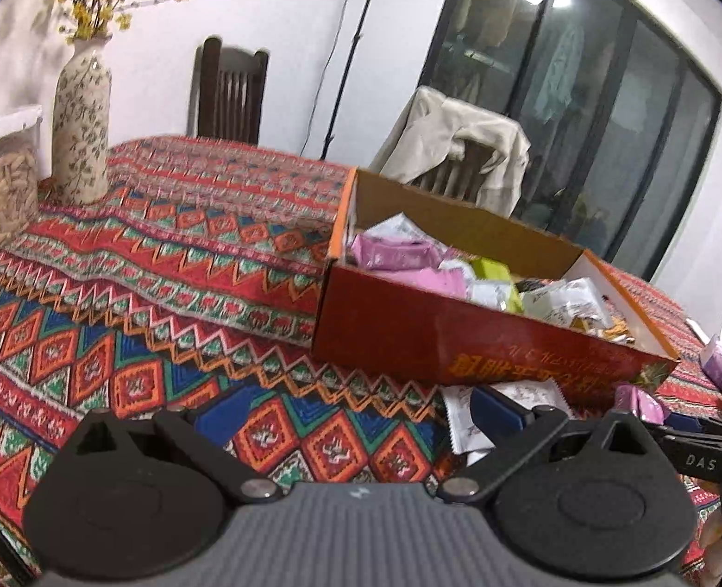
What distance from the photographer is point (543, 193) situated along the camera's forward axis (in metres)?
2.13

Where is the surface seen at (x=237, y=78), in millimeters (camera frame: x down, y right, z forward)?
(-590, -337, 773)

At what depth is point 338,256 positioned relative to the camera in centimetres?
17.8

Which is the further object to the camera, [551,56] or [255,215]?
[551,56]

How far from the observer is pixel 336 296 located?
7.23 inches

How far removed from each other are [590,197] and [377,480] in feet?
8.18

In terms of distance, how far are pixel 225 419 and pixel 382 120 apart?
183.4 centimetres

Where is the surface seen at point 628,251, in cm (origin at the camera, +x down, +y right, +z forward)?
(-34.3, 208.1, 209.5)

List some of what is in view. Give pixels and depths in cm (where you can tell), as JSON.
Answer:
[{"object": "clear lidded jar", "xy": [12, 179]}, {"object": "beige jacket", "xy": [457, 142], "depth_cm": 117.1}, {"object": "dark wooden slat-back chair", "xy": [228, 93], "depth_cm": 75.2}, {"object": "white wall", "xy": [295, 63], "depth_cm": 116.6}]

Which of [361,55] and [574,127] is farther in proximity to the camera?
[574,127]

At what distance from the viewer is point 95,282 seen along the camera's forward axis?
0.20 meters

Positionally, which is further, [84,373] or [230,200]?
[230,200]

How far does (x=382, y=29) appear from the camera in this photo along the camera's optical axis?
54.10 inches

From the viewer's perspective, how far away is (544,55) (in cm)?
163.0

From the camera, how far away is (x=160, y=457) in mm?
78

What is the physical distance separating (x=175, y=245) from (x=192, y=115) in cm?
59.2

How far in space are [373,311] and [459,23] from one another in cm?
215.7

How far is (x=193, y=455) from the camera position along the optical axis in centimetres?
6.7
